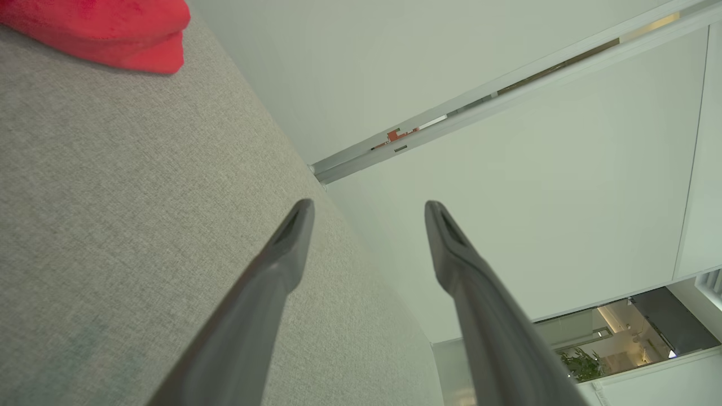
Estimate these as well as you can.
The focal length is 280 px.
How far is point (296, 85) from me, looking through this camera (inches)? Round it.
25 in

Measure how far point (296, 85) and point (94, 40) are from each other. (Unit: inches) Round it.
20 in

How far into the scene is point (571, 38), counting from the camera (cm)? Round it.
58 cm

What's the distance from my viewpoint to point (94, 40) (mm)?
158 mm

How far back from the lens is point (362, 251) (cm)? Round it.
53 cm

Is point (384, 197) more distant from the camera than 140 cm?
no

